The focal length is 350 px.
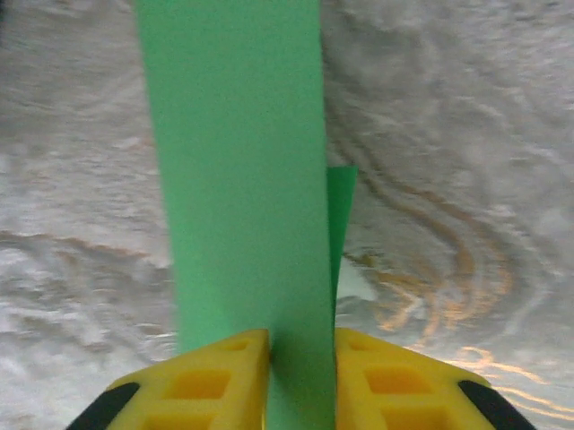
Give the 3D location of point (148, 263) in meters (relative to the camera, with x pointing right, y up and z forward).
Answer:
(-0.064, -0.022, 0.157)

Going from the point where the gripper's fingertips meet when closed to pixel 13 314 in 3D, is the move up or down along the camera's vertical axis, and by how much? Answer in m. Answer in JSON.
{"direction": "down", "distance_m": 0.020}

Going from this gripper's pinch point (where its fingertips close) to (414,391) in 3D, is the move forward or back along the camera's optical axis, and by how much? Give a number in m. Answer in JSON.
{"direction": "back", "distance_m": 0.025}

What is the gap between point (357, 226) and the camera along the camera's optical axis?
12.5 centimetres

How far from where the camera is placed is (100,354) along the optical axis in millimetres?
176

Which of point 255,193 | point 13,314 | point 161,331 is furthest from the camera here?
point 13,314

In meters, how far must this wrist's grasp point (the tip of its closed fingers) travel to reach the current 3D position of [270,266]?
0.023

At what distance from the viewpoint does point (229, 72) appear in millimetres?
106

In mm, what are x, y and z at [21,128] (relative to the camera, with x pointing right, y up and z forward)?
(-130, 42, 167)

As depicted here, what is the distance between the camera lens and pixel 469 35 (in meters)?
0.104

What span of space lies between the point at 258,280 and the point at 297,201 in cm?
2.7

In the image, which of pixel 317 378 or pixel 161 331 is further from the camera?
pixel 161 331

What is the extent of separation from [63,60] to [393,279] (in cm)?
16.6

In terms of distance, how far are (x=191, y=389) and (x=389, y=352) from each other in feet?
0.137

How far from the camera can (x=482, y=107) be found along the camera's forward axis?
10.6cm

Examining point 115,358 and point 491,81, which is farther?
point 115,358

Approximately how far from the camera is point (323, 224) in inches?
3.46

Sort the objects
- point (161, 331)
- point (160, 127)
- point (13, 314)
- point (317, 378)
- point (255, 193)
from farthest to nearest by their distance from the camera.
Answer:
point (13, 314)
point (161, 331)
point (160, 127)
point (255, 193)
point (317, 378)

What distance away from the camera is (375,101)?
4.56 inches

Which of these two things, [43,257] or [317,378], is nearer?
[317,378]

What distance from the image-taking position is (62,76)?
0.507 ft

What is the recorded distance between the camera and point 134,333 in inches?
6.54

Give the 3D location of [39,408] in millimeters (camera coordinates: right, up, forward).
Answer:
(-144, -111, 199)

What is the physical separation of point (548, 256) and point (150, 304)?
0.156 meters

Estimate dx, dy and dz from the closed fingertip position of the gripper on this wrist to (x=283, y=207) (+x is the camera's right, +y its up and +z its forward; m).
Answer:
(-0.003, 0.037, 0.003)

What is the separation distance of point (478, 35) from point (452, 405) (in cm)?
10.1

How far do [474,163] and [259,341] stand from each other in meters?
0.084
